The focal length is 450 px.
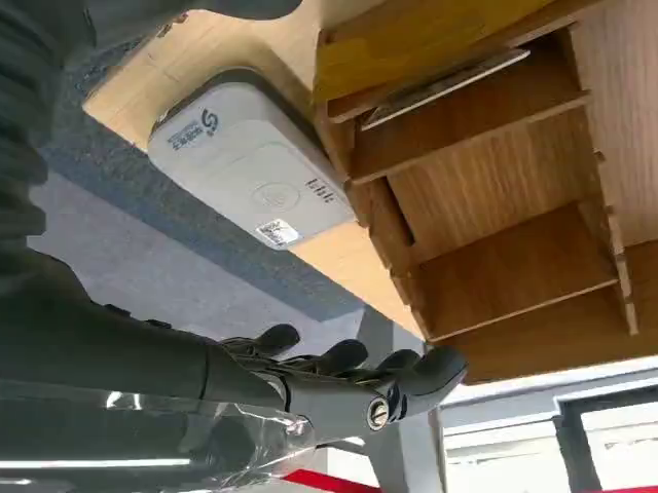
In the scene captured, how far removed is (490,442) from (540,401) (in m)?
0.558

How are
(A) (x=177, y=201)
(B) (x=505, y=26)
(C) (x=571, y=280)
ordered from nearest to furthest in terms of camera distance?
(B) (x=505, y=26)
(C) (x=571, y=280)
(A) (x=177, y=201)

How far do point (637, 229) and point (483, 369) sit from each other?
0.363 ft

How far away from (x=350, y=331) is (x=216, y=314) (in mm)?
673

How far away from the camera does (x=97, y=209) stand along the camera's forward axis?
60.08 inches

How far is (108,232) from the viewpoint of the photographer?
1.640 meters

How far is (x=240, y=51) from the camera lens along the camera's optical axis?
0.773 feet

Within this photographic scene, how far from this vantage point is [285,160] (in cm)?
25.8

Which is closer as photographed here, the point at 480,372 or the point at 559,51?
the point at 559,51

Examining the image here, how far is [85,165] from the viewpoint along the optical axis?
136.6 centimetres

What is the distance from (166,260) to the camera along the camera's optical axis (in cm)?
177.9

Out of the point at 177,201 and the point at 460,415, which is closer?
the point at 177,201

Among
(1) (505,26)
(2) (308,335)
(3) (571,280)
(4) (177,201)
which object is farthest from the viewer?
(2) (308,335)

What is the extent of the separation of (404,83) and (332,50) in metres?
0.051

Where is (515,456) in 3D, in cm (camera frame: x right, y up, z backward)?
(143.7, -162.1, -333.6)

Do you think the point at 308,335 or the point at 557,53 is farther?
the point at 308,335

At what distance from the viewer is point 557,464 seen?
10.267 feet

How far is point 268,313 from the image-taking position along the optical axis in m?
2.137

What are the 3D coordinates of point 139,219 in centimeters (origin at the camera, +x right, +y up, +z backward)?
(-65.9, 9.5, -157.3)

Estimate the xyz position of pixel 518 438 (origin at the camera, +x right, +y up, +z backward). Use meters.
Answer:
(1.463, -1.481, -3.344)

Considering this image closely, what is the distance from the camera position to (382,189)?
0.240 m

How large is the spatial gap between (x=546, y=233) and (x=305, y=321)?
2.025m

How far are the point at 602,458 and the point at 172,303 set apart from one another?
9.853ft
